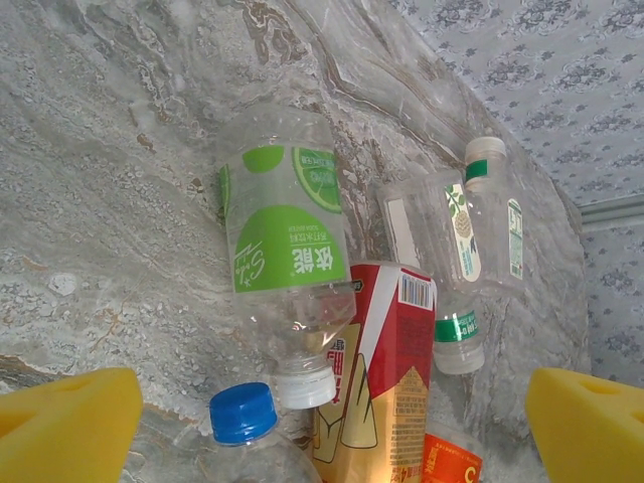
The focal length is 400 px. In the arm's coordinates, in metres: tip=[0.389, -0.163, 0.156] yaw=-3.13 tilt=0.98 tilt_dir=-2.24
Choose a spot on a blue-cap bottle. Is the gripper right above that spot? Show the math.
Blue-cap bottle: pixel (243, 415)
Going straight down, the gripper lands at: (138, 365)
Error right in the picture ≈ 0.034 m
Error up in the picture ≈ -0.020 m
Picture right, in the arm's axes = (cos(yaw), sin(yaw)) = (cos(-3.13), sin(-3.13)) = (-1.000, -0.012)
Picture up, in the arm's axes = (-sin(yaw), cos(yaw)) = (0.012, -1.000)
Move = error right × picture right + error up × picture up = 0.034 × (-1.000, -0.012) + (-0.020) × (0.012, -1.000) = (-0.034, 0.020) m
Goal = tip + move = (0.389, -0.163) + (-0.034, 0.020) = (0.355, -0.143) m
Distance to move = √((-0.034)² + 0.020²) = 0.039 m
Lined up (within 0.02 m)? 0.039 ≥ 0.02, so no
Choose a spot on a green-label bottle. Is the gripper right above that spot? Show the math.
Green-label bottle: pixel (287, 243)
Going straight down, the gripper lands at: (138, 365)
Error right in the picture ≈ 0.046 m
Error up in the picture ≈ 0.059 m
Picture right, in the arm's axes = (cos(yaw), sin(yaw)) = (cos(-3.13), sin(-3.13)) = (-1.000, -0.012)
Picture up, in the arm's axes = (-sin(yaw), cos(yaw)) = (0.012, -1.000)
Move = error right × picture right + error up × picture up = 0.046 × (-1.000, -0.012) + 0.059 × (0.012, -1.000) = (-0.045, -0.060) m
Goal = tip + move = (0.389, -0.163) + (-0.045, -0.060) = (0.344, -0.223) m
Distance to move = √((-0.045)² + (-0.060)²) = 0.075 m
Lined up (within 0.02 m)? 0.075 ≥ 0.02, so no
